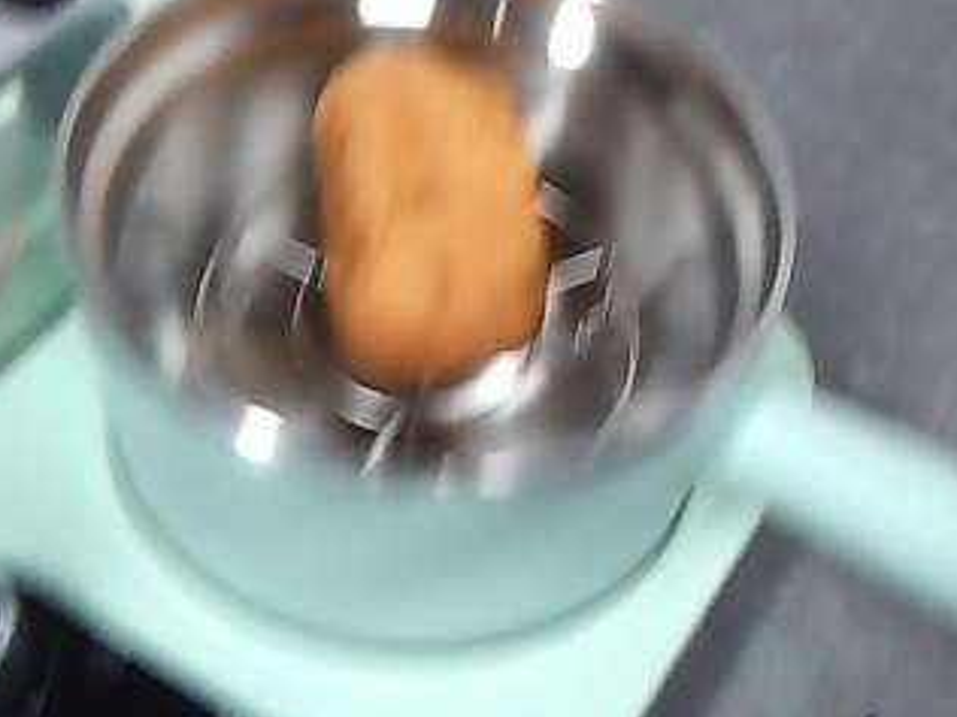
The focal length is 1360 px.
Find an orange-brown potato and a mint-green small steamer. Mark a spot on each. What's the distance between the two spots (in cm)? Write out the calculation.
Orange-brown potato: pixel (425, 219), depth ~ 28.8 cm
Mint-green small steamer: pixel (437, 533), depth ~ 27.0 cm
Gap in the image plane ~ 6.6 cm
Depth gap = 28.8 - 27.0 = 1.8 cm
Straight-line distance = sqrt(gap in the image plane**2 + depth gap**2) = sqrt(6.6**2 + 1.8**2) = 6.8 cm
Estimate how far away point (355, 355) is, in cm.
30.1
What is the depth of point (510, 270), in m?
0.294
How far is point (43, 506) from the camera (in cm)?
32.9
